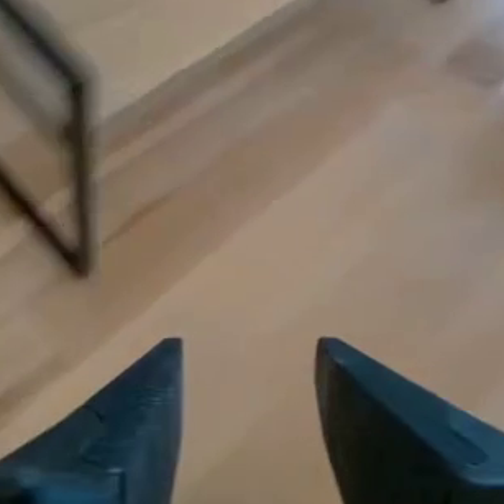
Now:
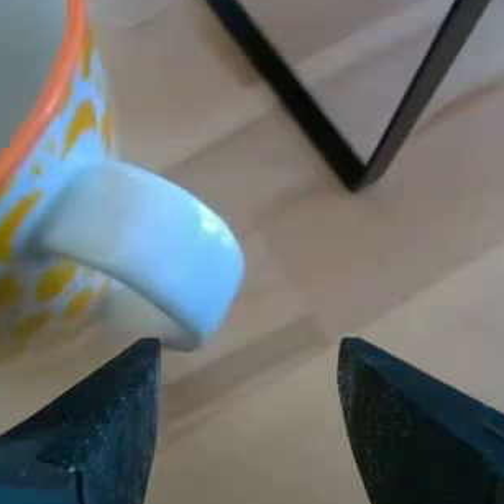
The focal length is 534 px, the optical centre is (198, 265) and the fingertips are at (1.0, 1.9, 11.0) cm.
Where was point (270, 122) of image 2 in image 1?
[26, 245]
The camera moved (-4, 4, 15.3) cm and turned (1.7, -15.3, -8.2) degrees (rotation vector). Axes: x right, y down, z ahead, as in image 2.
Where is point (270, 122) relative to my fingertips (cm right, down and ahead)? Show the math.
In image 1: (26, 245)
Lens distortion: small
With the camera's turn undone = (26, 245) rotated by (-1.7, 15.3, 8.2) degrees = (177, 248)
Shift in y = 248 - 122 = 126 px
Pixels from centre = 248 - 265 = -17 px
Depth = (focal length × move down - pixels from centre × move ahead) / shift = (534 × 4 - (-17) × 15.3) / 126 = (2136 - (-260.1)) / 126 = 2396.1 / 126 = 19.0 cm
Right of the camera = (x - centre x) × depth / focal length = (270 - 198) × 19.0 / 534 = 2.6 cm
Down from the camera = (y - centre y) × depth / focal length = (122 - 265) × 19.0 / 534 = -5.1 cm
From the fingertips = (right, down, depth) - fingertips = (2.6, -5.1, 19.0) - (1.0, 1.9, 11.0) = (1.6, -7.0, 8.0) cm
Between the fingers? no
